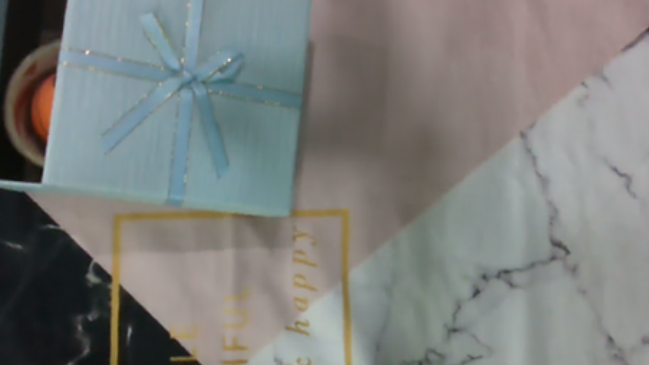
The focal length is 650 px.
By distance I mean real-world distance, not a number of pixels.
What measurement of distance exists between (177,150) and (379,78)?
0.17m

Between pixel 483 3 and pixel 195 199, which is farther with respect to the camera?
pixel 483 3

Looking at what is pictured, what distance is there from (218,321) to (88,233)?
0.12 m

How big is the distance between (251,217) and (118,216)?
3.86 inches

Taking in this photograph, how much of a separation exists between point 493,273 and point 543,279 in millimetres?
38

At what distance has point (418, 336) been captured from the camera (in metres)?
0.48

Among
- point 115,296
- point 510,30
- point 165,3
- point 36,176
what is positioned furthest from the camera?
point 510,30

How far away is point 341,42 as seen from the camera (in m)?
0.50

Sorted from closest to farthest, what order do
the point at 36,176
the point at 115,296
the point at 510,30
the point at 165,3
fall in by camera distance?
the point at 165,3 → the point at 36,176 → the point at 115,296 → the point at 510,30

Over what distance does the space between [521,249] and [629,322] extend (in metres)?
0.10

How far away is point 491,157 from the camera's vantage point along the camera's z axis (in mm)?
498

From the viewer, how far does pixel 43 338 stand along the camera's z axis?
469 millimetres

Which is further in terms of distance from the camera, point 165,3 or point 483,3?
point 483,3

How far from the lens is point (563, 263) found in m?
0.49

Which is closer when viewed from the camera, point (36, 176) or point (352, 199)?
point (36, 176)

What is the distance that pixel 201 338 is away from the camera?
1.553 ft

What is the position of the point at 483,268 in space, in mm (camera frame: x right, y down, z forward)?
(120, 65, 487)

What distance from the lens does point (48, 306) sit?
1.547 ft

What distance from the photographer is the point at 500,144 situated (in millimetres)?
499

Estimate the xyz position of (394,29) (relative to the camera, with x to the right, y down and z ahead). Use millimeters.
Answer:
(54, -118, 504)

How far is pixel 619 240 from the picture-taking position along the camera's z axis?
0.49 m

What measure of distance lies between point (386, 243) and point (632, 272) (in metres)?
0.19

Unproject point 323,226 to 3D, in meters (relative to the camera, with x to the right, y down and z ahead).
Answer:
(-0.001, 0.033, 0.487)
